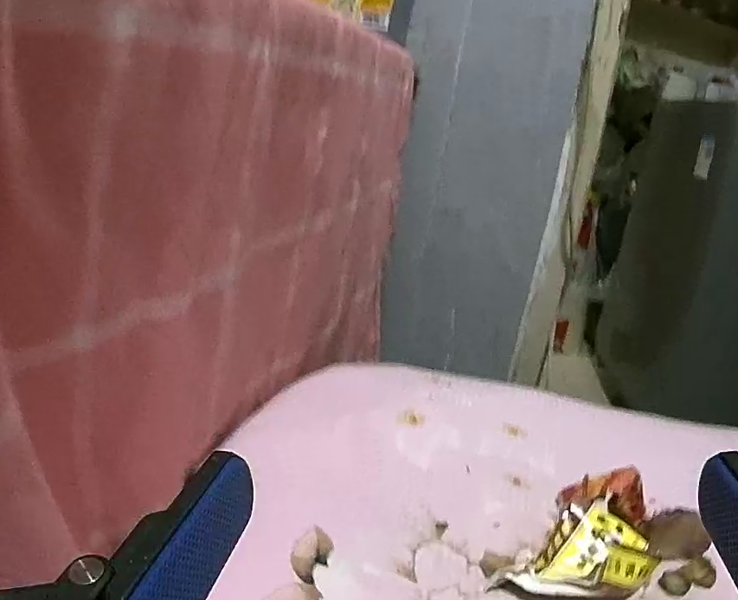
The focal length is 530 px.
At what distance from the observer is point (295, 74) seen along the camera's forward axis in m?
0.267

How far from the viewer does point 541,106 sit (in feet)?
2.035

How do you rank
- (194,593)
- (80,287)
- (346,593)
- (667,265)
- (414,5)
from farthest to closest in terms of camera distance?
(667,265) > (414,5) > (346,593) > (80,287) > (194,593)

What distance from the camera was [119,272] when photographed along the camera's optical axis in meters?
0.178

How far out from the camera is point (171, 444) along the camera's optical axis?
24.6 cm

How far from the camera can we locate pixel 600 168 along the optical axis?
1547 mm

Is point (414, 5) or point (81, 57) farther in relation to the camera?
point (414, 5)

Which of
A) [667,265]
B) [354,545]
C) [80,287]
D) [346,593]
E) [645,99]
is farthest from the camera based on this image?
[645,99]

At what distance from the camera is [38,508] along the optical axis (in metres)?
0.135

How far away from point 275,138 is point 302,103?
34 millimetres

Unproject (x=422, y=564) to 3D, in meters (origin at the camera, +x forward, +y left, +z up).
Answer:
(0.214, -0.020, -0.117)

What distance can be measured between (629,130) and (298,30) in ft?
4.848

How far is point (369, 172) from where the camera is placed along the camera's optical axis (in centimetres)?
48.1

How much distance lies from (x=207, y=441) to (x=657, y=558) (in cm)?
24.7

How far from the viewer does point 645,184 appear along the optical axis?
4.255ft

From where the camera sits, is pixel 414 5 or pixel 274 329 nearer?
pixel 274 329

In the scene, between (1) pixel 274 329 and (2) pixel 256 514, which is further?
(1) pixel 274 329

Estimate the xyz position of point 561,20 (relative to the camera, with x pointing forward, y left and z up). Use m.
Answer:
(0.577, -0.230, 0.360)

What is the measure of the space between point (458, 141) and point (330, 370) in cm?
40.1

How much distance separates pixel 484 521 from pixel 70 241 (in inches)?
8.77

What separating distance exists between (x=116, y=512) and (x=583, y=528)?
0.217 meters

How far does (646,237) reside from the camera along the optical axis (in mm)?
1258

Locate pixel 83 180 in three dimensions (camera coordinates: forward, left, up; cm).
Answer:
(14.5, 9.0, 3.6)
